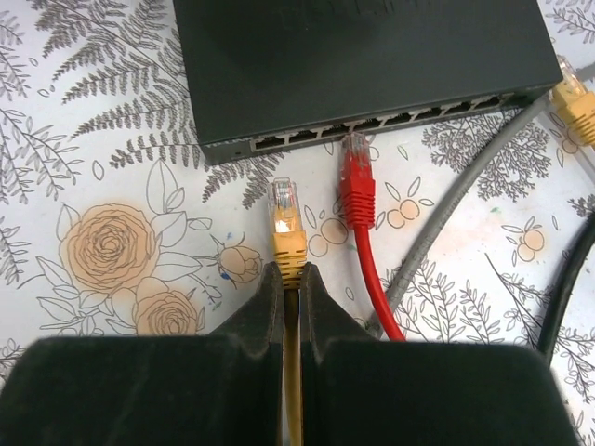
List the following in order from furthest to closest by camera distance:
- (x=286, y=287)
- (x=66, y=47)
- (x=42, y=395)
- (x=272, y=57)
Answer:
(x=66, y=47) > (x=272, y=57) > (x=286, y=287) > (x=42, y=395)

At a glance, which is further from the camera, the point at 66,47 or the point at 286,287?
the point at 66,47

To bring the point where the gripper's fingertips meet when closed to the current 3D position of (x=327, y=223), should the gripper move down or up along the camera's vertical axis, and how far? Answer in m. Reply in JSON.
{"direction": "up", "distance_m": 0.021}

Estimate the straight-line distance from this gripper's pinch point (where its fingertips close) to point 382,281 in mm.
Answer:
42

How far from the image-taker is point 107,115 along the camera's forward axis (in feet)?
0.551

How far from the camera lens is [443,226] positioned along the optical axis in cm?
16.9

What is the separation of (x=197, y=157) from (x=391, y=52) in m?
0.096

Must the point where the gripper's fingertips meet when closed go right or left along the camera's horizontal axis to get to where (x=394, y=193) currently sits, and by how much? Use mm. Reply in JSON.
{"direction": "right", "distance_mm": 46}

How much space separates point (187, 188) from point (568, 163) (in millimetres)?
184

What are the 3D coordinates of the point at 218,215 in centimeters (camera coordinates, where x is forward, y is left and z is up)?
(16.4, 3.6, 0.5)

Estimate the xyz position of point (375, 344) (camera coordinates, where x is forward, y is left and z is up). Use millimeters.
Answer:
(34, -7, -11)

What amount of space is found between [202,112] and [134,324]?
93 mm

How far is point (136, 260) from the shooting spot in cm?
15.8

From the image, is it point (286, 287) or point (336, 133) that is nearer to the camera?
point (286, 287)

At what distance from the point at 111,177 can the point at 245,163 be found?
0.061 metres

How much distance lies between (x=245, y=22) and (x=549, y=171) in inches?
6.22

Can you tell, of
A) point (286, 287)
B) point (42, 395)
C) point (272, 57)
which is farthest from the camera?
point (272, 57)

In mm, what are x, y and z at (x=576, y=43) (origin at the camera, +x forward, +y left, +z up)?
(189, -146, 96)

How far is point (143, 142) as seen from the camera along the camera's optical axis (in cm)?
16.7

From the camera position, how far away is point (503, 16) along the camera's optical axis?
0.159 metres

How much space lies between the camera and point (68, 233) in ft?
0.520

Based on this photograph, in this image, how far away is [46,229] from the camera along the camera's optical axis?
0.519 feet

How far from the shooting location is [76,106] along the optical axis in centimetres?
16.8

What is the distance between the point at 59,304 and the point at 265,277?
0.316ft

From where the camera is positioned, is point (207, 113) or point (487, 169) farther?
point (487, 169)

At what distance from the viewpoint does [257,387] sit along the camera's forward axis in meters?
0.050

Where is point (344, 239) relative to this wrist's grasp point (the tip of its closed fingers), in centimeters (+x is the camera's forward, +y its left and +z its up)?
(1.6, -2.2, 1.4)
